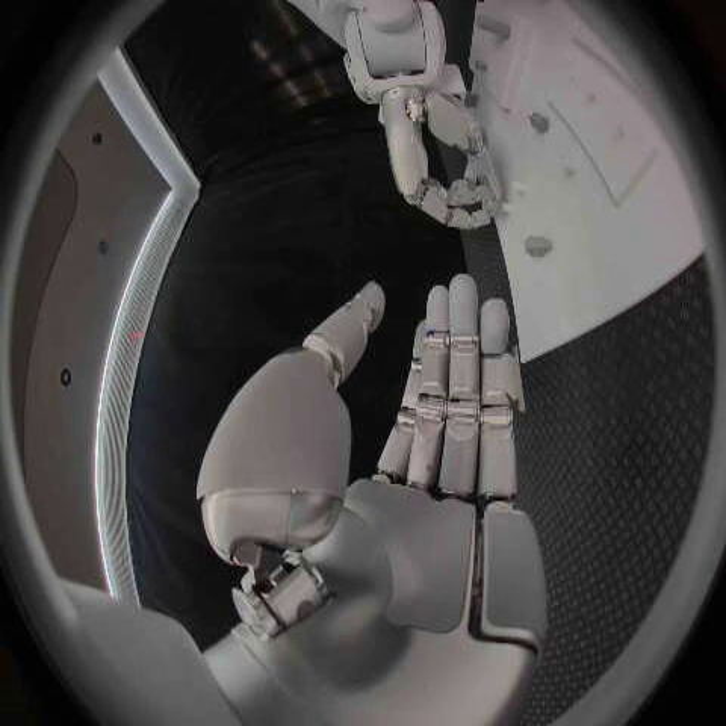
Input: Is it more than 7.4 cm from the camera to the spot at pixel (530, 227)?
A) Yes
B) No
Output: A
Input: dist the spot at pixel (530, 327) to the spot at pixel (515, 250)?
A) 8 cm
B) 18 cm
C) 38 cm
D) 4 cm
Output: A
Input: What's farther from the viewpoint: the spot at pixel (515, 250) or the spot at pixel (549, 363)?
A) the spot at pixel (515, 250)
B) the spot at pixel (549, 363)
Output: A
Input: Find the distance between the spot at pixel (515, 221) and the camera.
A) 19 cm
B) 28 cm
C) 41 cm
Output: A
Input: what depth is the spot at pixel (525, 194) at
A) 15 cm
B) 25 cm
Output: A
